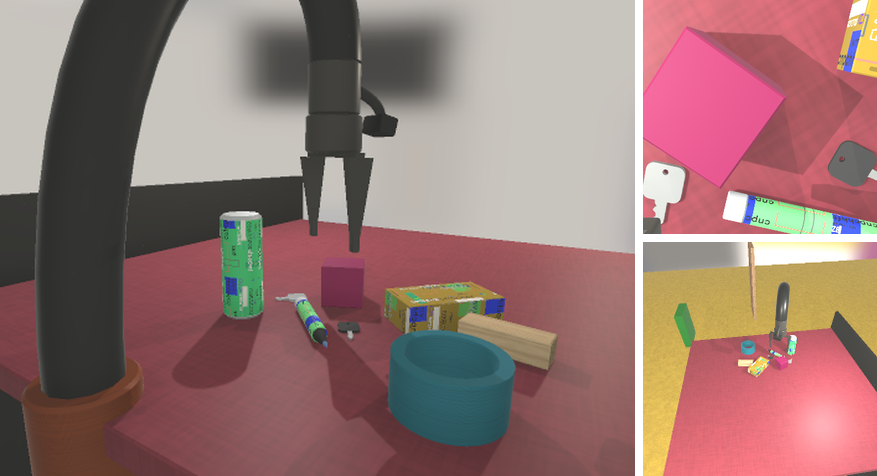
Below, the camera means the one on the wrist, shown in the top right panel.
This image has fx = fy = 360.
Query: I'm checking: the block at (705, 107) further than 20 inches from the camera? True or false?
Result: False
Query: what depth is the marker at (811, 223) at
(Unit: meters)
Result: 0.231 meters
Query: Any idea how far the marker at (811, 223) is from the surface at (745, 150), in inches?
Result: 3.2 inches
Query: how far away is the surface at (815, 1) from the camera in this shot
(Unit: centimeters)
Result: 22.4 centimeters
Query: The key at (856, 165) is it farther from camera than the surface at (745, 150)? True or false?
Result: True
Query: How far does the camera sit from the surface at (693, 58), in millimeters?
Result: 173 millimeters
